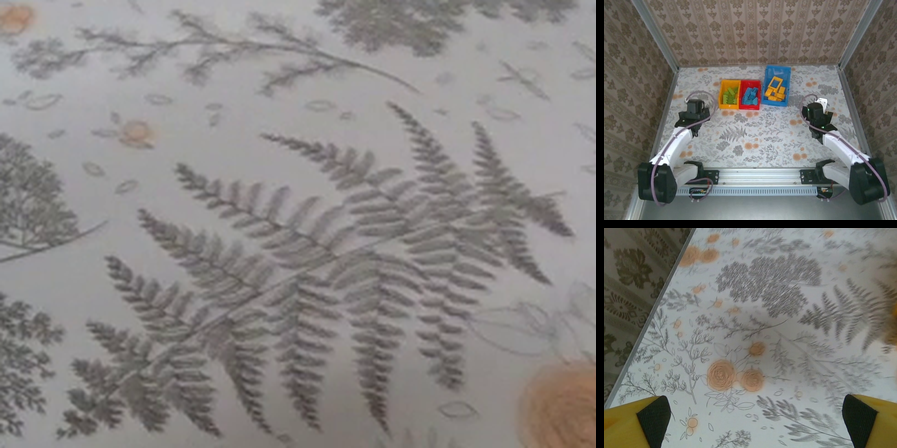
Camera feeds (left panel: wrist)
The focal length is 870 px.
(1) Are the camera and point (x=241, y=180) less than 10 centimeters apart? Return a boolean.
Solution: False
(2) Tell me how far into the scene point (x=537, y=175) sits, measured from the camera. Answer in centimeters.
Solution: Roughly 27.1 centimeters.
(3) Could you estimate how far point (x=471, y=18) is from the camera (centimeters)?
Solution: Roughly 30.9 centimeters.
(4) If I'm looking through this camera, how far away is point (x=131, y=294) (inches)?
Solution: Roughly 9.4 inches.
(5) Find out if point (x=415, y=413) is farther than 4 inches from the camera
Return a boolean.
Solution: True
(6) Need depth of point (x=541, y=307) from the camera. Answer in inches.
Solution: Roughly 9.6 inches.
